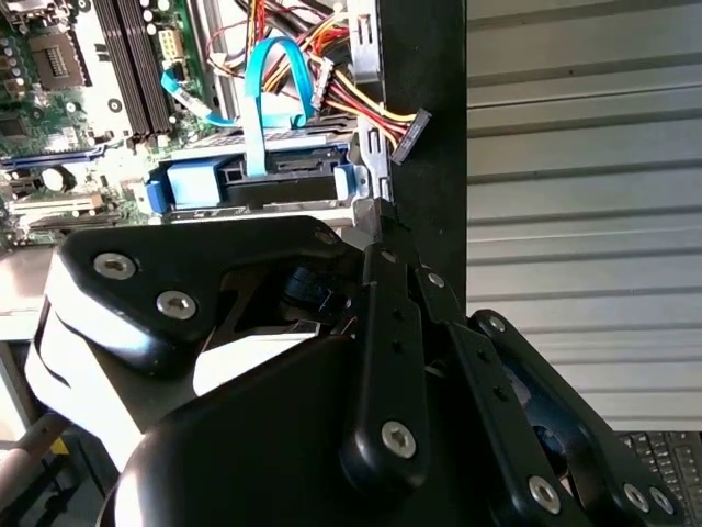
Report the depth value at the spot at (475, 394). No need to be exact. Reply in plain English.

Its depth is about 3 inches.

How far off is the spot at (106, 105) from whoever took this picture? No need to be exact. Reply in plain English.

Roughly 14 inches from the viewpoint.

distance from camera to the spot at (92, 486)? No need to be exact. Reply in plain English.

The depth is 70 inches.

